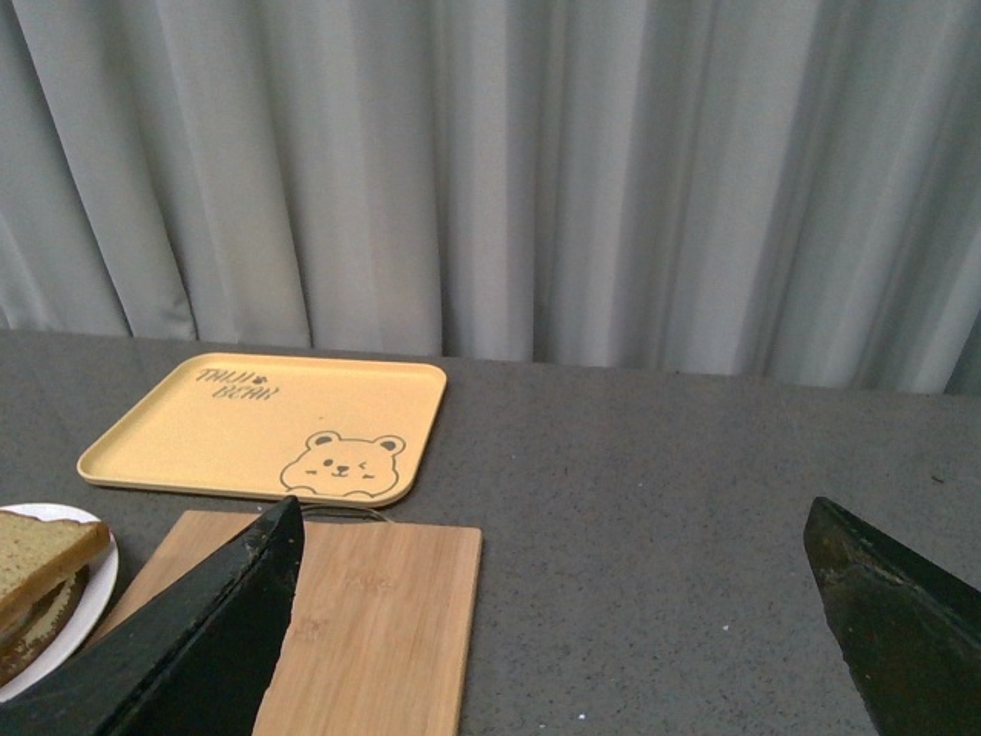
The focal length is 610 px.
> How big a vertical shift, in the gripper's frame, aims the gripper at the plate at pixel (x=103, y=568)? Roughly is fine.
10 inches down
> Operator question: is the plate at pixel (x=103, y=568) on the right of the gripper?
no
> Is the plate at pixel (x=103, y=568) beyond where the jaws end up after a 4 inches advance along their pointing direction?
yes
